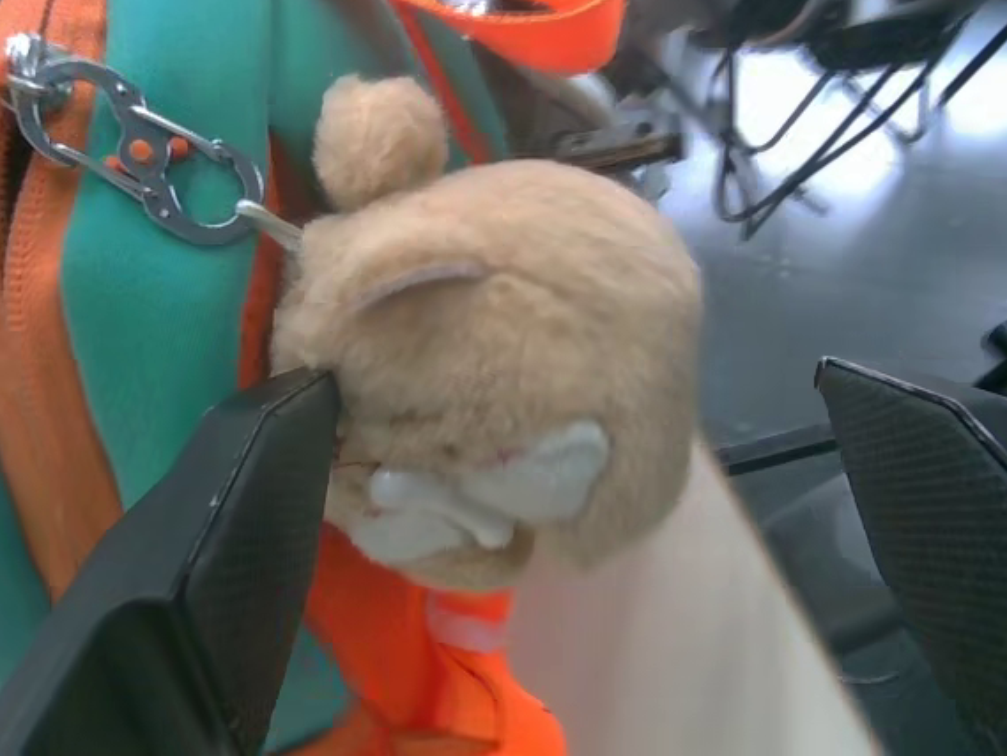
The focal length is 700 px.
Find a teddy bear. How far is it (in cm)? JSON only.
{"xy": [499, 312], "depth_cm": 9.5}
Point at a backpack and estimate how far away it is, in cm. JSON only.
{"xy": [99, 314], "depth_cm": 9.7}
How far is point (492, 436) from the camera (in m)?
0.098
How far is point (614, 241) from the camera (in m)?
0.100
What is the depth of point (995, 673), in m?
0.067
